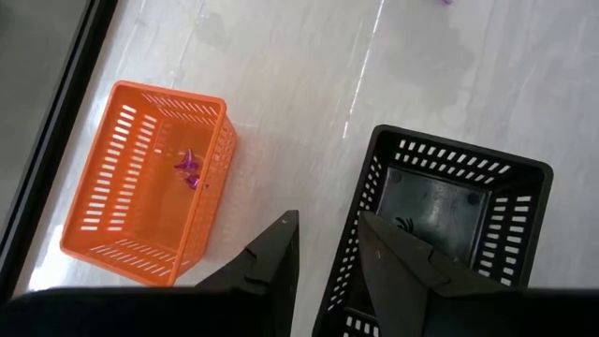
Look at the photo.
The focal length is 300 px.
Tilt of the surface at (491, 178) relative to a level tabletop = 77°
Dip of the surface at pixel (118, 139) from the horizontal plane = 82°
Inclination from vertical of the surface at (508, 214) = 10°
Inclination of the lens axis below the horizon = 74°
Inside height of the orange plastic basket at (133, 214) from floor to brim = 2.2 inches
